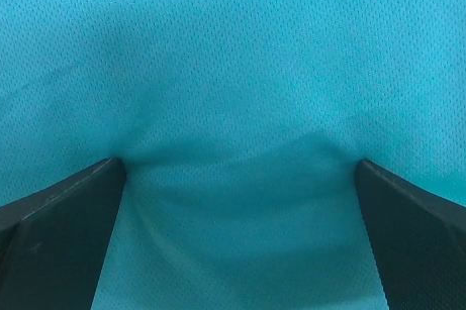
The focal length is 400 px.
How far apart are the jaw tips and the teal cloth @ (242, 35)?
About 0.049 m.
